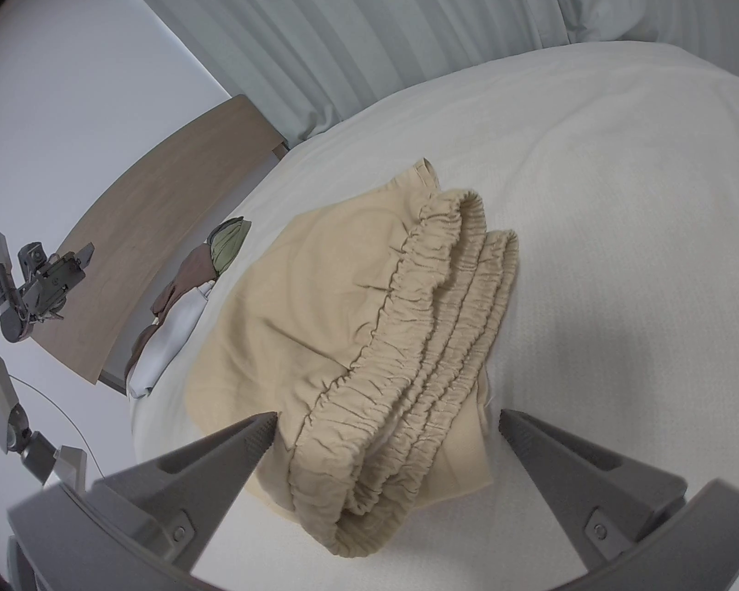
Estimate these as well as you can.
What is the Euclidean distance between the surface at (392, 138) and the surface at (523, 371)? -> Close to 437mm.
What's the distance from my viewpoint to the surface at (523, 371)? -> Roughly 87mm.
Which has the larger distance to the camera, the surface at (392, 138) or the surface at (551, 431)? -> The surface at (392, 138) is deeper.
